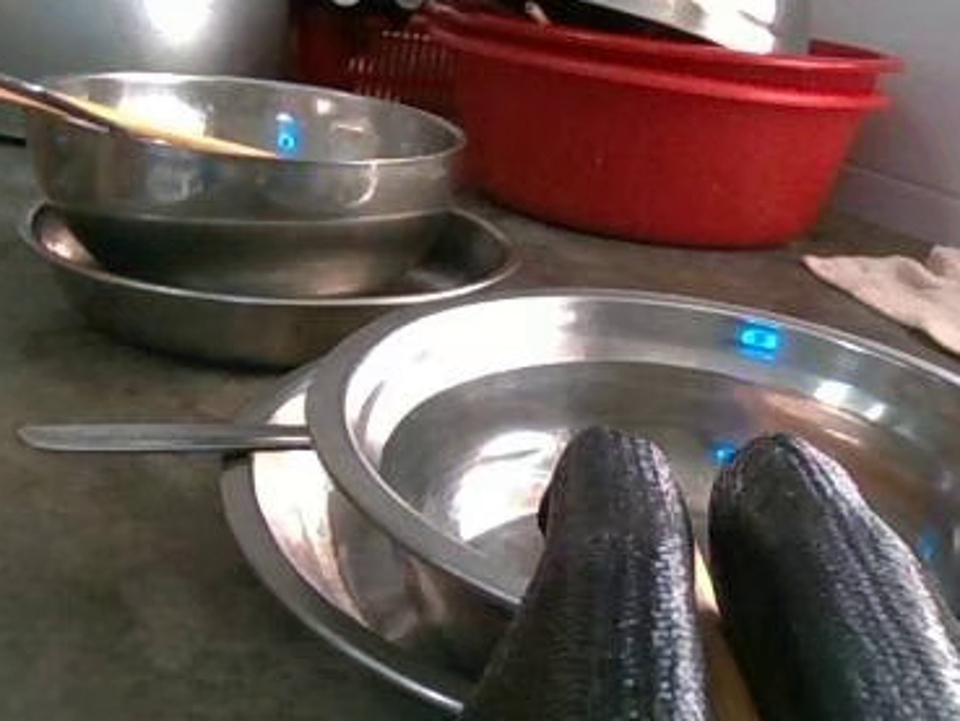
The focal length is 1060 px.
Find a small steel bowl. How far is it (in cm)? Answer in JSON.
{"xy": [334, 217], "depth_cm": 33.5}
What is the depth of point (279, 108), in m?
0.425
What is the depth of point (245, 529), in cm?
19.4
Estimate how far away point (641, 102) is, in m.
0.534
